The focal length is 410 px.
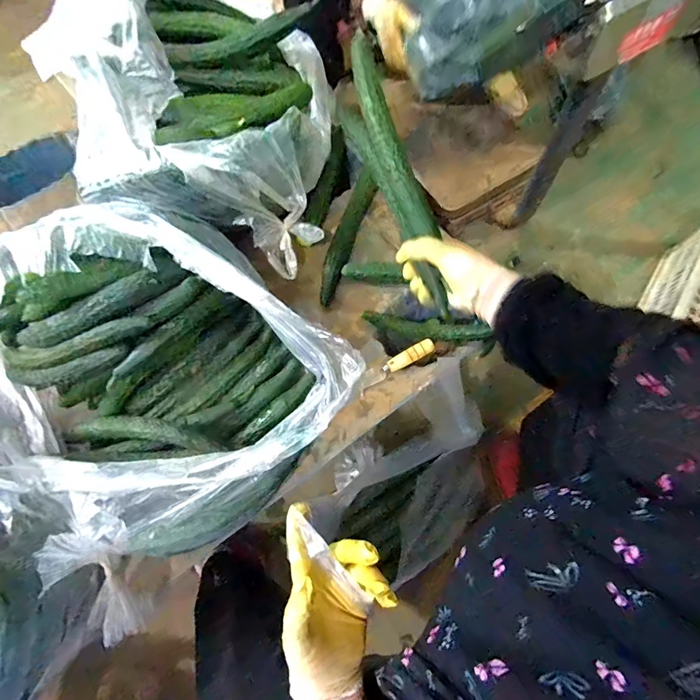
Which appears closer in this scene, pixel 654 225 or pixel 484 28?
pixel 484 28

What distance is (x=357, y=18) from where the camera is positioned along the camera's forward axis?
0.93 meters

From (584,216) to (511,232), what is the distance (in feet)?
0.81

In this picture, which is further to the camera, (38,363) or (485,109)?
(485,109)

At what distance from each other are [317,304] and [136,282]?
0.30 metres

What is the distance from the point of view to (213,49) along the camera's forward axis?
828 mm

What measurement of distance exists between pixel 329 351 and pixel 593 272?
0.69m

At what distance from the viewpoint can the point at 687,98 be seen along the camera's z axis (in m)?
1.18

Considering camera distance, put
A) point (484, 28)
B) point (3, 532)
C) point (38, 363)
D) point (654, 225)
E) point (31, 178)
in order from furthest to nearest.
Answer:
point (654, 225) → point (31, 178) → point (484, 28) → point (38, 363) → point (3, 532)

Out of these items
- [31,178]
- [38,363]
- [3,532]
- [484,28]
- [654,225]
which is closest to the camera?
[3,532]

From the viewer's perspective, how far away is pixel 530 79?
1146 mm

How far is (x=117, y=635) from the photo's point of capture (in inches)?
19.53

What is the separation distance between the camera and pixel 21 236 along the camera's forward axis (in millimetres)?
598

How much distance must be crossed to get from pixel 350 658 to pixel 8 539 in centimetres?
39.4

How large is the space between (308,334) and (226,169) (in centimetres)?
31.8

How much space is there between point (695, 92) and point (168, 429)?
1.58 m

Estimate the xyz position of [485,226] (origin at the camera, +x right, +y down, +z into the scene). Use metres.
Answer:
(0.339, -0.296, 1.029)

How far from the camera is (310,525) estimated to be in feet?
1.27

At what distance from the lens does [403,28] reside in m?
0.85

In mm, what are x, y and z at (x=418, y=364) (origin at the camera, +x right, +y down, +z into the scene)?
(120, 30, 698)

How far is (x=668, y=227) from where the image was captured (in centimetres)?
108.9

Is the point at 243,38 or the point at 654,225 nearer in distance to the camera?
the point at 243,38

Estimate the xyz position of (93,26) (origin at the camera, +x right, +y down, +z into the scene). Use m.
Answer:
(-0.656, -0.819, 1.160)
